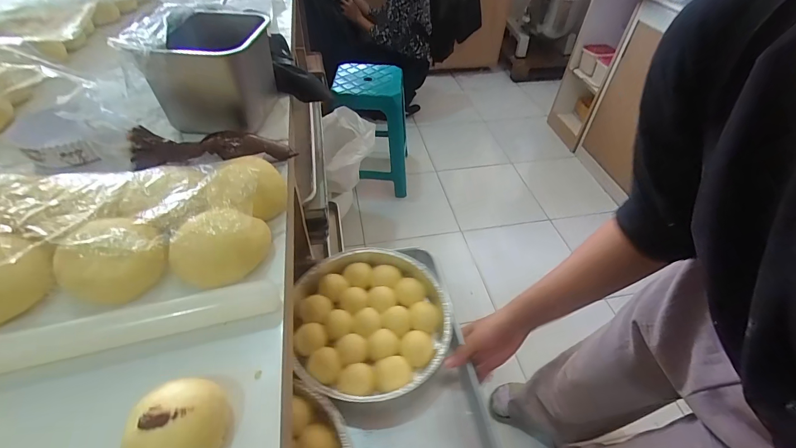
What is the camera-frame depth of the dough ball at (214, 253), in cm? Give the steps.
Edges: (168, 246), (271, 246)
Physical span across the view ≈ 8.7 cm
Span in the image = 271 - 168 = 103 px
Focal length ≈ 360 px
Distance = focal length × physical span / span in the image = 360 × 8.7 / 103 = 30.4 cm
